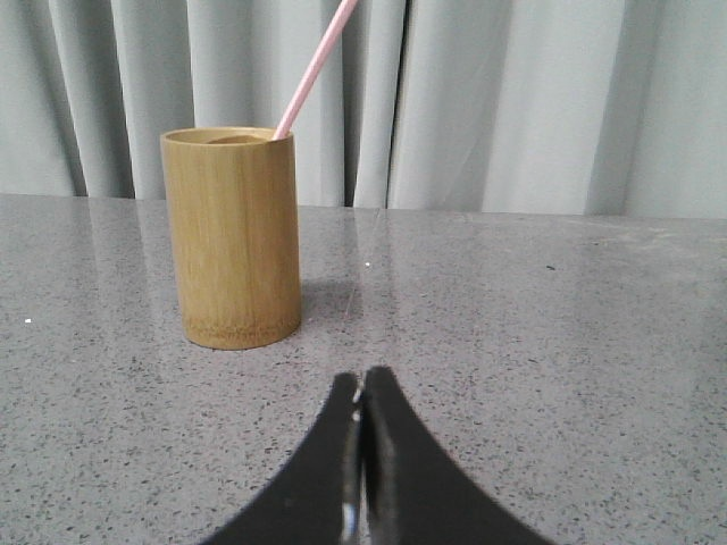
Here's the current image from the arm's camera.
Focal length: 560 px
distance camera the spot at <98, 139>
About 71.4 centimetres
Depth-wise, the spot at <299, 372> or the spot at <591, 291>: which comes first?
The spot at <299, 372>
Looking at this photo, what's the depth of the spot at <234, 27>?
About 65.8 centimetres
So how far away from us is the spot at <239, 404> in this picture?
About 29.7 centimetres
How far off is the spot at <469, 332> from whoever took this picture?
About 37.8 centimetres
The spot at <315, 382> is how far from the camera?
About 31.8 centimetres
